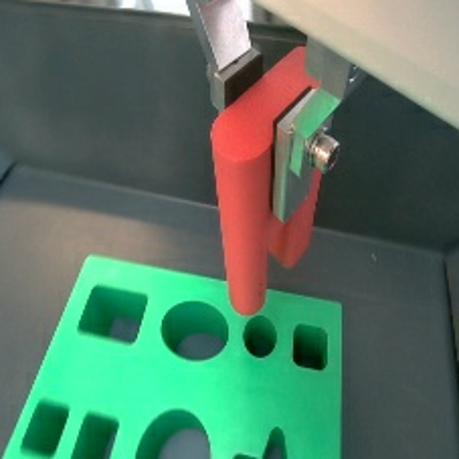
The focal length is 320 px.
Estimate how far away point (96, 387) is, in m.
0.237
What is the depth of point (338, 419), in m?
0.222
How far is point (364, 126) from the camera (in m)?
0.292
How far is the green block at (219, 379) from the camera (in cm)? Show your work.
Physical span ≈ 23.1 cm
Edge pixels: (37, 379), (340, 379)
Apparent span = 340 - 37 = 303 px
Distance from the camera = focal length × physical span / apparent span = 320 × 23.1 / 303 = 24.4 cm
